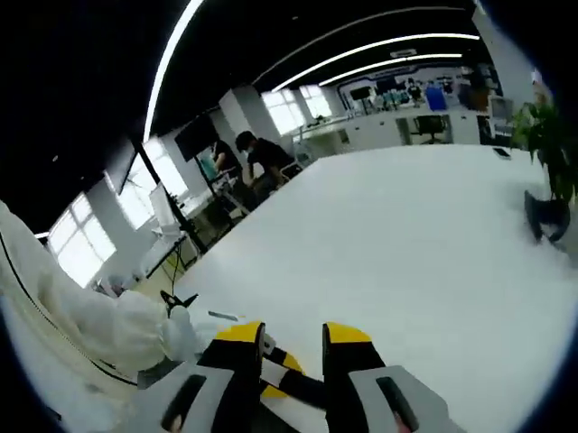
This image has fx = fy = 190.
Question: I want to know how far the spot at pixel (336,221) is from the camera. (in cm)
Answer: 54 cm

Question: I want to know how far the spot at pixel (297,102) is from the camera. (in cm)
Answer: 415 cm

Question: I want to know how far the spot at pixel (357,339) is from the camera. (in cm)
Answer: 8 cm

Question: I want to know how far the spot at pixel (147,188) is from the camera. (in cm)
Answer: 303 cm

